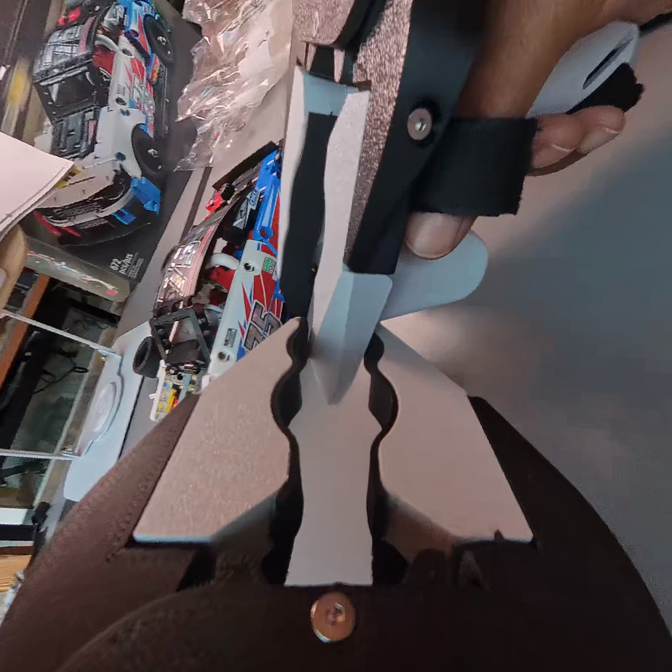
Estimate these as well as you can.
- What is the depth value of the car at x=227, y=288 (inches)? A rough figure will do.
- About 11 inches.
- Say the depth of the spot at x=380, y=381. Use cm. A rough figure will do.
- About 10 centimeters.
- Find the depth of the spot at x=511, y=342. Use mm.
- About 160 millimeters.
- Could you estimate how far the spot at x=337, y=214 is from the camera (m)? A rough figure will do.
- About 0.11 meters.
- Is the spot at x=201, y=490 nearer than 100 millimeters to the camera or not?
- Yes.
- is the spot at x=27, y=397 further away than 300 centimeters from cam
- No.
